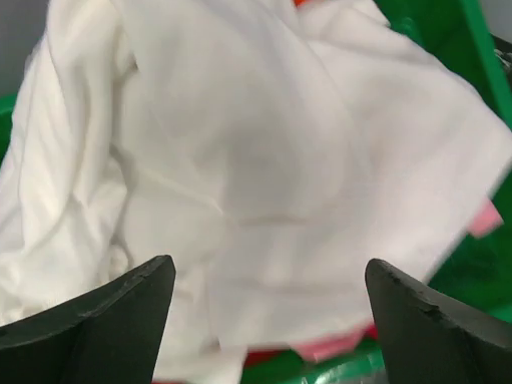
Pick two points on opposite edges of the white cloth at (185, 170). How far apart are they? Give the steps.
Real span ~ 24.6 cm
Endpoints: (11, 135), (464, 228)
Apparent span = sqrt((464 - 11)**2 + (228 - 135)**2) = 462 px
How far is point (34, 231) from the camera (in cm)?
19.7
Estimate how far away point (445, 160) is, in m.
0.214
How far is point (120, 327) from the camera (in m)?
0.098
